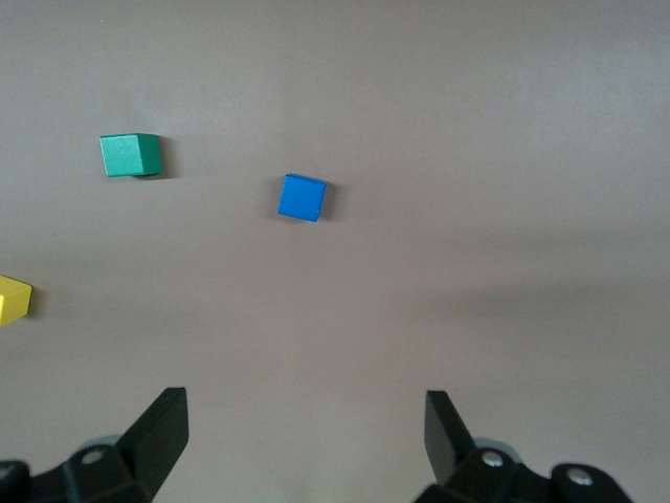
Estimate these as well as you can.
Operator: Could the gripper sweep through the whole right half of the photo and hit the green cube at (131, 154)?
Robot: no
Operator: Which sideways nudge to the blue block at (300, 201) is the risky one with the green cube at (131, 154) nearby, left or right from the camera's view?
Robot: left
